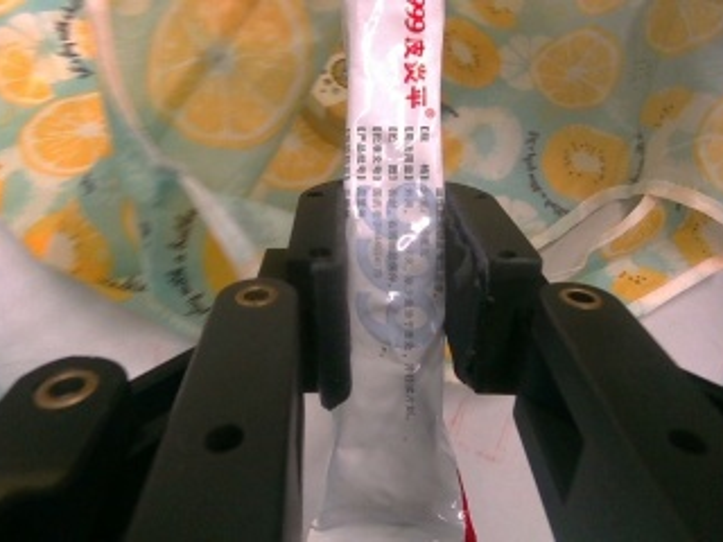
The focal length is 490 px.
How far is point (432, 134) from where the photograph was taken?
10.5 centimetres

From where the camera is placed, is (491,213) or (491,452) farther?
(491,452)

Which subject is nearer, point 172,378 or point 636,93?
point 172,378

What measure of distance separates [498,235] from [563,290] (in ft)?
0.051

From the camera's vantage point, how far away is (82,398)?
5.9 cm

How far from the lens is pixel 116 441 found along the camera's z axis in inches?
2.36

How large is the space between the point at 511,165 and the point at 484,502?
0.540 ft

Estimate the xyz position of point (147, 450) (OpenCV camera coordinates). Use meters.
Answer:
(-0.029, 0.024, 0.066)

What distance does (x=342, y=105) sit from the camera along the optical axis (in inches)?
8.75

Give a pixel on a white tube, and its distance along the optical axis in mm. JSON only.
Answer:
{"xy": [394, 281], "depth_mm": 102}

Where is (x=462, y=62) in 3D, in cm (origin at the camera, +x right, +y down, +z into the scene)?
(5.7, -11.9, 27.7)

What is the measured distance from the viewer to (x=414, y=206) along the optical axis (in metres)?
0.103

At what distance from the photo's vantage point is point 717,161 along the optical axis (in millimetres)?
225

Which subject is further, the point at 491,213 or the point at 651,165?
the point at 651,165

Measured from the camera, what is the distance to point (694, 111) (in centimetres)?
23.1

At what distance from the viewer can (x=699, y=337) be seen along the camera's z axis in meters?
0.255

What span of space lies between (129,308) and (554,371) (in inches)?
6.32

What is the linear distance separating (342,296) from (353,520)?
5.0cm
